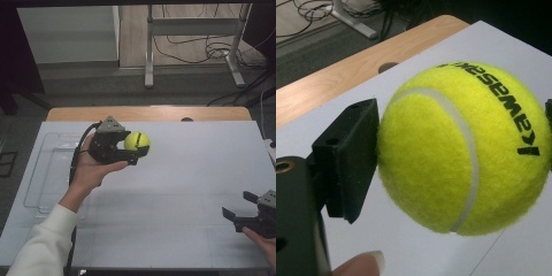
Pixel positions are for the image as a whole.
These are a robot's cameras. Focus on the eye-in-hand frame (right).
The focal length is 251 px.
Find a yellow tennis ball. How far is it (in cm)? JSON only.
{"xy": [464, 149], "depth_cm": 6.3}
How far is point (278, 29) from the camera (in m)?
1.689
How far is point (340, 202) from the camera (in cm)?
7.6
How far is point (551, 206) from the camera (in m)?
0.297
